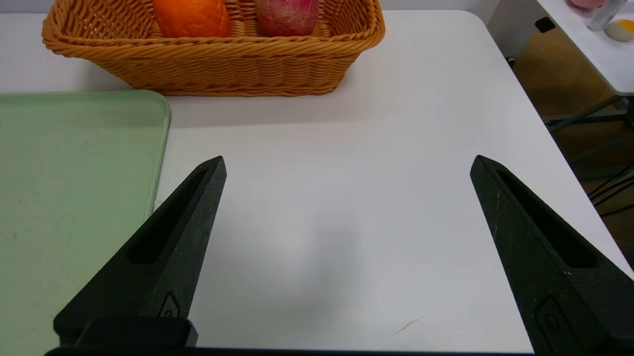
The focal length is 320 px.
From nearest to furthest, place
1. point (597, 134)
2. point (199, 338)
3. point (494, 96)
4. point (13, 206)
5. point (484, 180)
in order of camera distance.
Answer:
point (484, 180) → point (199, 338) → point (13, 206) → point (494, 96) → point (597, 134)

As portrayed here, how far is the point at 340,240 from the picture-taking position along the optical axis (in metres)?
0.27

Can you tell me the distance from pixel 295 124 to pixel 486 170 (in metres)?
0.25

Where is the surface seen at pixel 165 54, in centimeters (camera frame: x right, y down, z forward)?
(-12.8, -10.7, 26.6)

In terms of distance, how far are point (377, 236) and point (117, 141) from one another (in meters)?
0.27

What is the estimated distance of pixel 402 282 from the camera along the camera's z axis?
25.5cm

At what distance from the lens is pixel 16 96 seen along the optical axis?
0.33 m

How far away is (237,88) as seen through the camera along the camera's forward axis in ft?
1.13

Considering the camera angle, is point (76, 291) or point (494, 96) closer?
point (76, 291)

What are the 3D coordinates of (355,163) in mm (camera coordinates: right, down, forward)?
(35, -19, 318)

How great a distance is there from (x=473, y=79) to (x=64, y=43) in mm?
422

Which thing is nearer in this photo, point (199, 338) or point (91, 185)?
point (199, 338)

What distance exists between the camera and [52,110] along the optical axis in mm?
329

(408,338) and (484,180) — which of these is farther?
(408,338)

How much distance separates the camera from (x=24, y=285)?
237mm

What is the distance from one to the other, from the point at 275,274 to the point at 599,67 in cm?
105.5

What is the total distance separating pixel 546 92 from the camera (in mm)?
1612

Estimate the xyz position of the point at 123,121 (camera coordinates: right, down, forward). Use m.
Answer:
(-0.200, -0.062, 0.326)

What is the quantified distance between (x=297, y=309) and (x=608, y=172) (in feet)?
5.55

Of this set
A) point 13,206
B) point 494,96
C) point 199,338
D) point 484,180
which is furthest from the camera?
point 494,96

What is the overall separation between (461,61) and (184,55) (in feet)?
1.10

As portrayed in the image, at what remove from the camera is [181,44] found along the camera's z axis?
26.4 centimetres

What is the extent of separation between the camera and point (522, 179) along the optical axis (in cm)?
32.0
